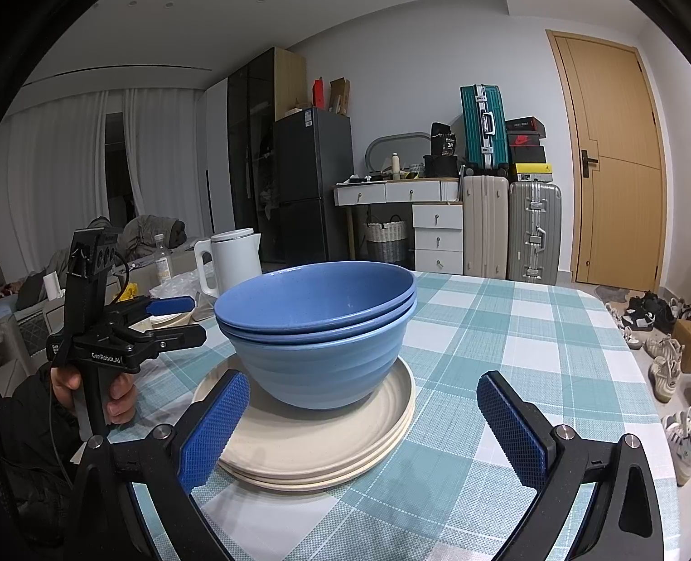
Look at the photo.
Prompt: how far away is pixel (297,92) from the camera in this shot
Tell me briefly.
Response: Pixel (297,92) appears at a camera distance of 8.5 feet.

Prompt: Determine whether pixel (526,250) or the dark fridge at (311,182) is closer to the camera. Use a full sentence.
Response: Between pixel (526,250) and the dark fridge at (311,182), the one that comes first in depth is pixel (526,250).

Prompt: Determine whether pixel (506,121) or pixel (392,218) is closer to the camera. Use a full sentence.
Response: Comparing pixel (506,121) and pixel (392,218), the smaller distance from the camera belongs to pixel (506,121).

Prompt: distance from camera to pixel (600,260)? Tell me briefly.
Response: The photo places pixel (600,260) at a depth of 5.5 feet.

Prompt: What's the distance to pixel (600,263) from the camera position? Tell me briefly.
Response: Pixel (600,263) lies at roughly 5.5 feet from the camera.

